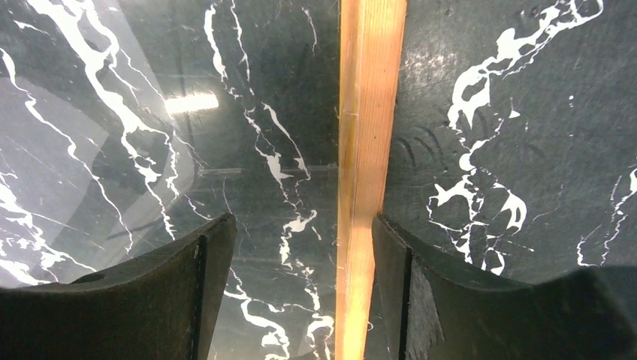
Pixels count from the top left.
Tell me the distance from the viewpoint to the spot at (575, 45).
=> approx. 122 mm
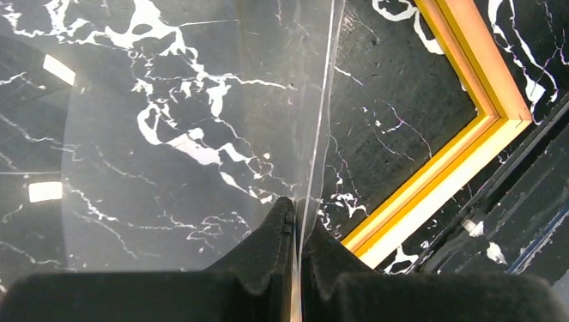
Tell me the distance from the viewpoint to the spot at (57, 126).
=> approx. 193 mm
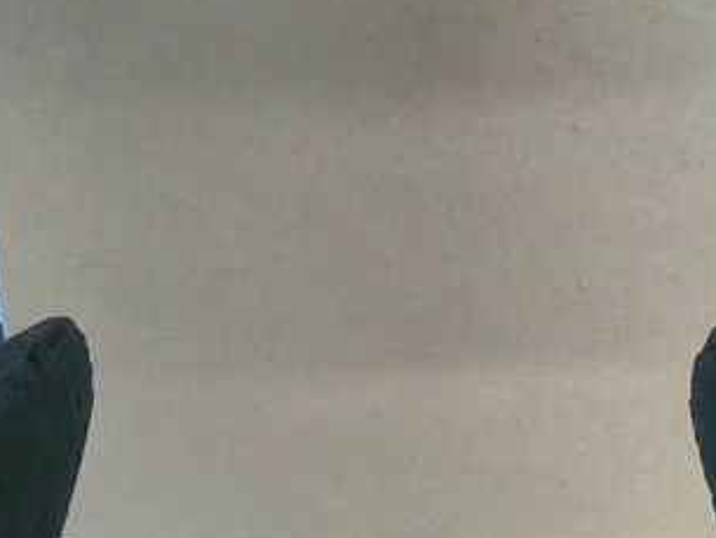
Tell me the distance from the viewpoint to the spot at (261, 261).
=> approx. 244 mm
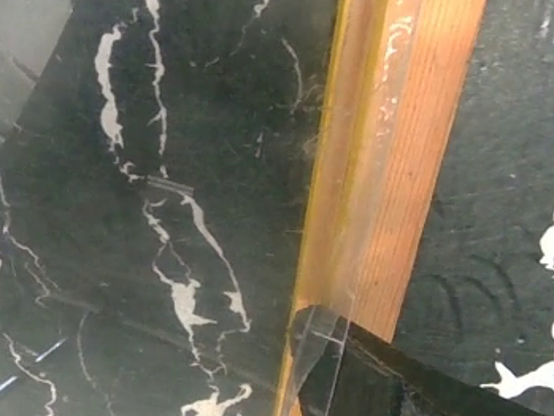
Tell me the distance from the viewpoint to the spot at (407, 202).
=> approx. 159 mm
